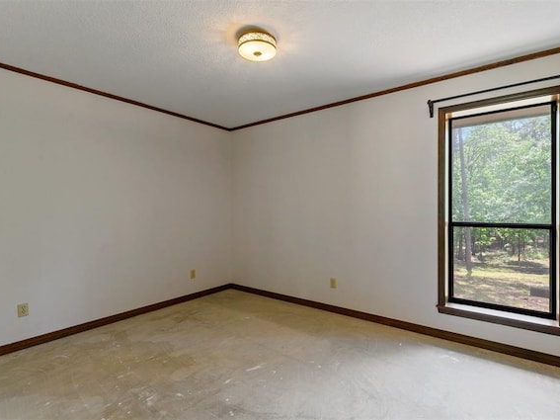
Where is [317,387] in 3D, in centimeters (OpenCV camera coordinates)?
(27, 125, 212)

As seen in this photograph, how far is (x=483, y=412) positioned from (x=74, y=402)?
2.60m

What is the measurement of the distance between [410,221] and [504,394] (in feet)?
5.10

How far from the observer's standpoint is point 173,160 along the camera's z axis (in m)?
4.05

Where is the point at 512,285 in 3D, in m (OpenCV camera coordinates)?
(2.10, 0.68, 2.66)

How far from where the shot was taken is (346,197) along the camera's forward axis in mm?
3517

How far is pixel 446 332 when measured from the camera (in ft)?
9.23

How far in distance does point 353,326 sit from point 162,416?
198 centimetres

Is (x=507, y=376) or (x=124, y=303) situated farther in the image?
(x=124, y=303)

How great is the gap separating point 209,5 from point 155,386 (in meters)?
2.58

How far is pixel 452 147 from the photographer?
2919 mm

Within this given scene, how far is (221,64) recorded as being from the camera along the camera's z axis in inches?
105

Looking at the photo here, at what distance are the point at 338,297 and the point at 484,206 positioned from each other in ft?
6.02

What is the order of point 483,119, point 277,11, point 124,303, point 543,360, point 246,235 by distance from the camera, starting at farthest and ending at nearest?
1. point 246,235
2. point 124,303
3. point 483,119
4. point 543,360
5. point 277,11

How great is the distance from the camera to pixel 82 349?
275 cm

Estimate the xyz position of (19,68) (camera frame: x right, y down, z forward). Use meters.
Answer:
(-2.31, -1.25, 2.76)

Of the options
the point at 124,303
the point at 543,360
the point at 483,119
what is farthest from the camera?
the point at 124,303

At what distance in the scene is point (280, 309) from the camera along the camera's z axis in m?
3.76

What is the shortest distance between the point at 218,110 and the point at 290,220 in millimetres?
1716

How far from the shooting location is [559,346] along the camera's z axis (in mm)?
2300

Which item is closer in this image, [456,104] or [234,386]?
[234,386]

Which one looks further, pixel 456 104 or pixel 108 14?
pixel 456 104

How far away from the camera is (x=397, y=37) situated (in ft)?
7.26
